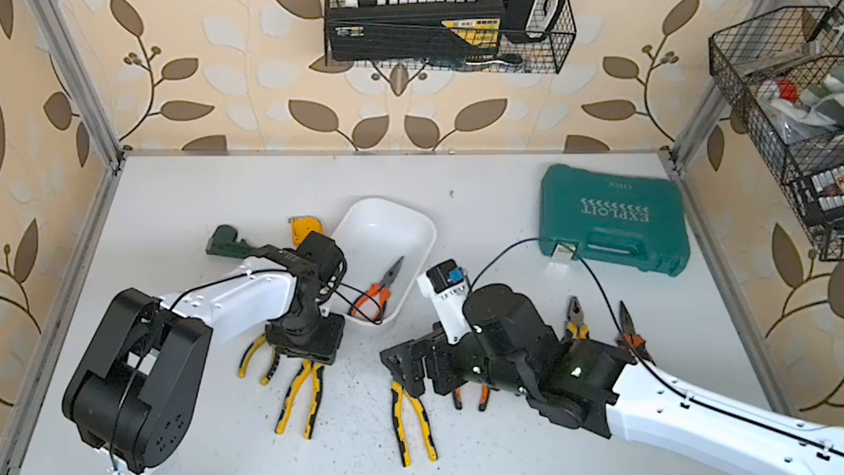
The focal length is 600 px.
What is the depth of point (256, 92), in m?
1.145
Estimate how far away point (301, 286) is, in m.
0.699
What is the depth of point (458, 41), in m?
0.862
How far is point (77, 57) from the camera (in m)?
1.081
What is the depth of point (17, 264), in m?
0.952
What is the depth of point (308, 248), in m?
0.789
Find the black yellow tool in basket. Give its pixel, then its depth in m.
(487, 17), 0.822 m
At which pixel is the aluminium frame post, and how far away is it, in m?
(117, 147), 1.251 m
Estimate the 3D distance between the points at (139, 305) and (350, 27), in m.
0.505
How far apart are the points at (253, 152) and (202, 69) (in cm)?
21.7
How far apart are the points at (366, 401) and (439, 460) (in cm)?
13.6
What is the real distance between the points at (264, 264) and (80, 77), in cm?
65.8
